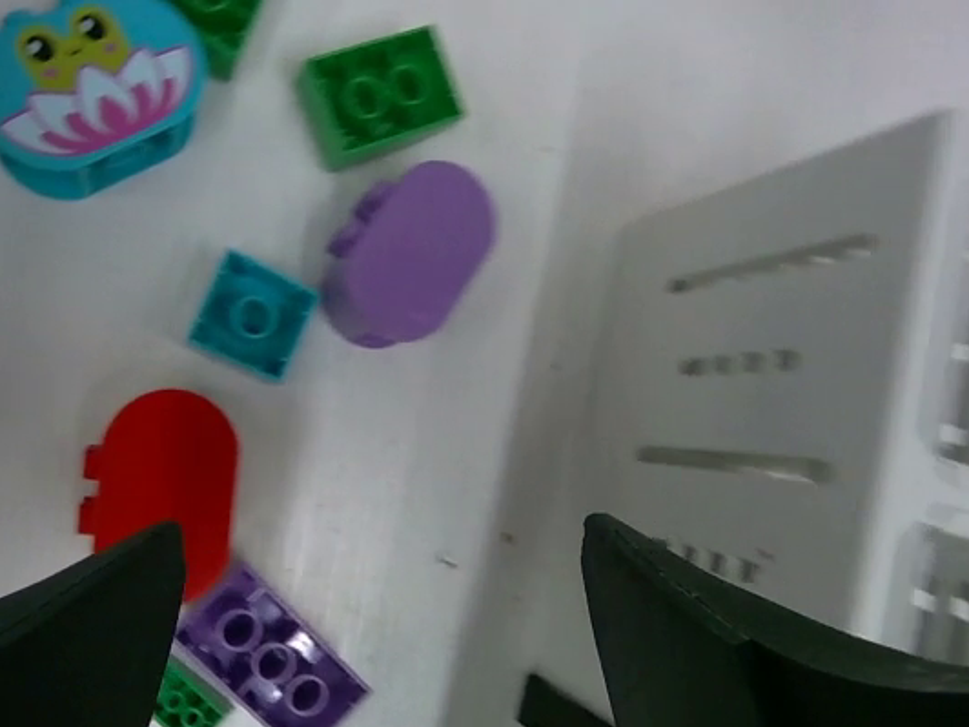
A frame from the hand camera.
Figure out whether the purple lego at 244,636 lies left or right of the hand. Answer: left
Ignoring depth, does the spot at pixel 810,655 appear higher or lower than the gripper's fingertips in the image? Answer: lower
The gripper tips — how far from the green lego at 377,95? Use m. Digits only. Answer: 0.157
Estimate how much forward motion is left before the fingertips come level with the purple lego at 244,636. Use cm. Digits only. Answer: 1.8
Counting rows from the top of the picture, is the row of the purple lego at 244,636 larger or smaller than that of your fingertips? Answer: larger
